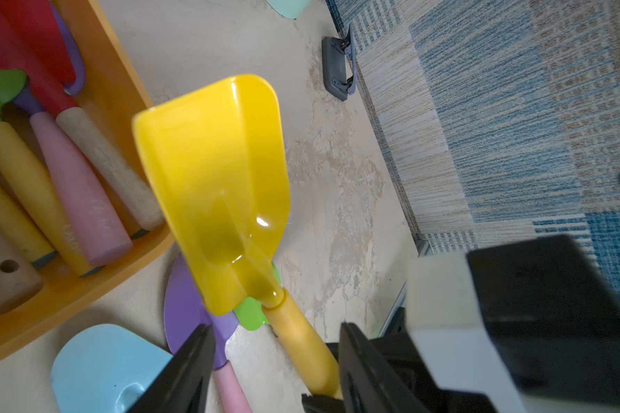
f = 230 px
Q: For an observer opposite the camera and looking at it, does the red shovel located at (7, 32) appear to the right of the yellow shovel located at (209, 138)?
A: yes
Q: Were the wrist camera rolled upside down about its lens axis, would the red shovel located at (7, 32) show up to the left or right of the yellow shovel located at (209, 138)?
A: right
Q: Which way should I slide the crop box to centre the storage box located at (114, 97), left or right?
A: left
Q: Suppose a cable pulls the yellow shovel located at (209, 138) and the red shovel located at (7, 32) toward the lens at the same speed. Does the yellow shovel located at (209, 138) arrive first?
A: yes
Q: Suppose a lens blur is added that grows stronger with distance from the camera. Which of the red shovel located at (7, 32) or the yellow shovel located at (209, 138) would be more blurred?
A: the red shovel
